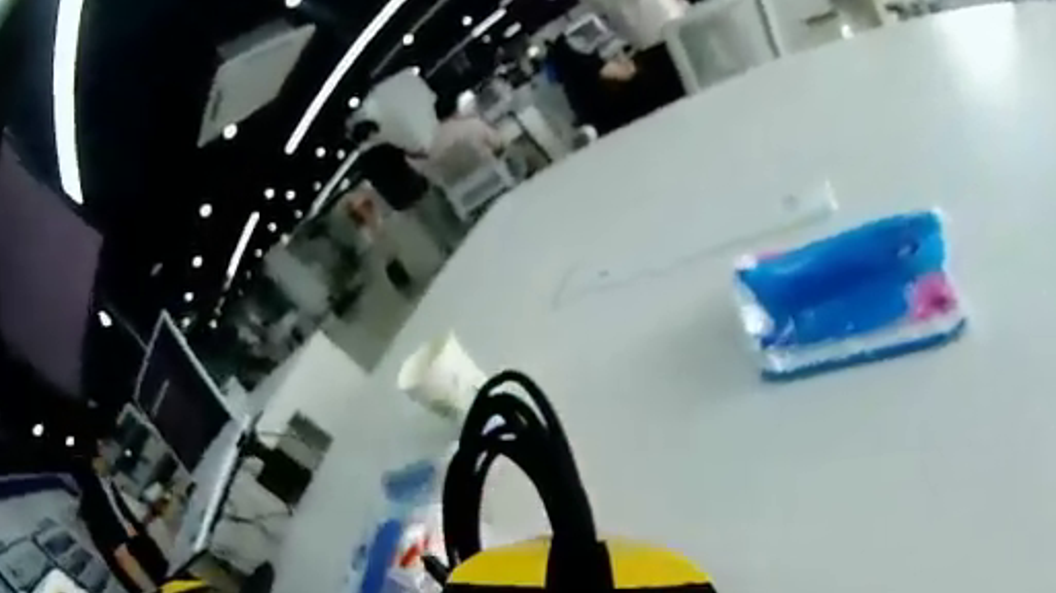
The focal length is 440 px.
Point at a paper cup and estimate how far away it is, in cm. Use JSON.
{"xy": [441, 377], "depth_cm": 34.6}
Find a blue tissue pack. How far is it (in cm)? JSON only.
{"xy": [863, 295], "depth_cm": 20.9}
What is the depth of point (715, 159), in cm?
47.9
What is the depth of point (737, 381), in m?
0.25
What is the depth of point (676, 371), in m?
0.29
